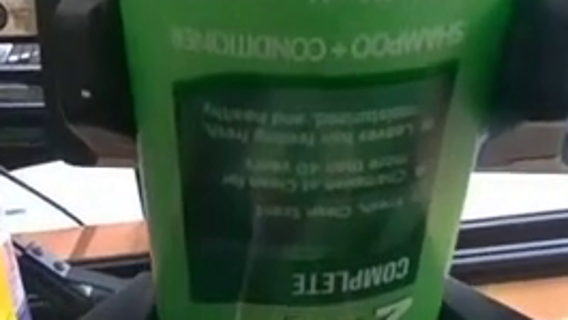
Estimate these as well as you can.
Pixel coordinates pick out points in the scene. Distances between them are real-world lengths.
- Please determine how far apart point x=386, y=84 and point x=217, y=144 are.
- Measured in 3D, the distance from point x=386, y=84 to point x=217, y=144 is 1.7 cm.
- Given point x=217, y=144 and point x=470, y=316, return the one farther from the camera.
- Comparing point x=217, y=144 with point x=470, y=316, the object at greater depth is point x=470, y=316.
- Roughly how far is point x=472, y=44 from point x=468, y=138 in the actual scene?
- Measured in 3D, the distance from point x=472, y=44 to point x=468, y=138 is 1.1 cm.
